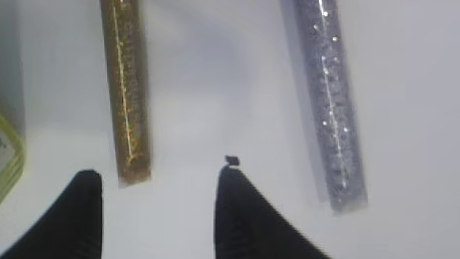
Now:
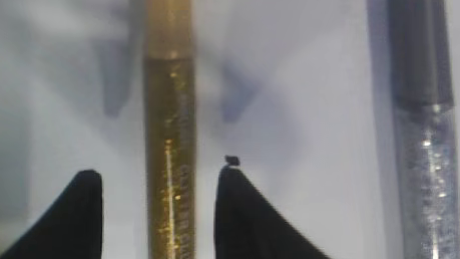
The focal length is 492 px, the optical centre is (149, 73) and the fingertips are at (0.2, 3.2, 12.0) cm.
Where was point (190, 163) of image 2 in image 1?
[134, 22]
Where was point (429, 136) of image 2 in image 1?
out of view
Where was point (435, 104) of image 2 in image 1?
out of view
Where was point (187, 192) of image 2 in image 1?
[132, 45]
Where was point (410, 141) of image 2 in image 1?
out of view
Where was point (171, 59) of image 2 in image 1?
out of view
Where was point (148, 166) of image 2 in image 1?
[104, 27]
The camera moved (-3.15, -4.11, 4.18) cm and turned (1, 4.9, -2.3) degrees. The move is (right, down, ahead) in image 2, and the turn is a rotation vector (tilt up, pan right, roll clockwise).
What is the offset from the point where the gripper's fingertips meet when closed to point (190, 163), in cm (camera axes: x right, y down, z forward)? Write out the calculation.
Same point in image 1: (134, 22)
Lens distortion: small
Without the rotation = (134, 22) rotated by (-1, -4.9, 2.3) degrees = (94, 29)
Shift in y = 29 - 163 = -134 px
Pixels from centre = 29 - 73 = -44 px
Depth = (focal length × move down - pixels from centre × move ahead) / shift = (492 × (-4.11) - (-44) × 4.18) / (-134) = (-2022.12 - (-183.92)) / (-134) = -1838.2 / (-134) = 13.7 cm
Right of the camera = (x - centre x) × depth / focal length = (190 - 149) × 13.7 / 492 = 1.1 cm
Down from the camera = (y - centre y) × depth / focal length = (163 - 73) × 13.7 / 492 = 2.5 cm
From the fingertips = (right, down, depth) - fingertips = (1.1, 2.5, 13.7) - (0.2, 3.2, 12.0) = (0.9, -0.7, 1.7) cm
Would the fingertips close on that exact spot? no
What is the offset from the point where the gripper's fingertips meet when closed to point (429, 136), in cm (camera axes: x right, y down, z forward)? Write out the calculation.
Same point in image 1: out of view, so can't triangulate
Depth ≈ 13.1 cm
Right of the camera = (x - centre x) × depth / focal length = (429 - 149) × 13.1 / 492 = 7.5 cm
Down from the camera = (y - centre y) × depth / focal length = (136 - 73) × 13.1 / 492 = 1.7 cm
From the fingertips = (right, down, depth) - fingertips = (7.5, 1.7, 13.1) - (0.2, 3.2, 12.0) = (7.3, -1.5, 1.1) cm
Would the fingertips close on that exact spot? no
